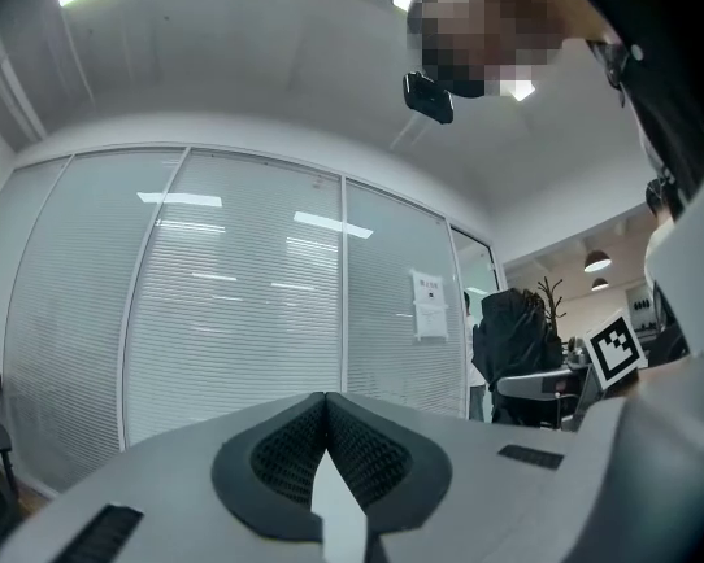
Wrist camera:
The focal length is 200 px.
Of the surface at x=168, y=318 and the surface at x=370, y=243, which has the smaller depth?
Answer: The surface at x=168, y=318
For this image, determine the depth of the surface at x=174, y=276. Answer in inches. Round it. Don't use digits.
Answer: Twenty-five inches
whats closer to the camera the surface at x=268, y=265 or the surface at x=426, y=295
Answer: The surface at x=268, y=265
Depth estimate for the surface at x=337, y=295, please. Answer in inches. Round it. Don't use digits.
Answer: Thirty-eight inches
what is distance of the surface at x=477, y=267 to the camera
Answer in inches. Round it. Don't use digits.
Answer: Seventy inches
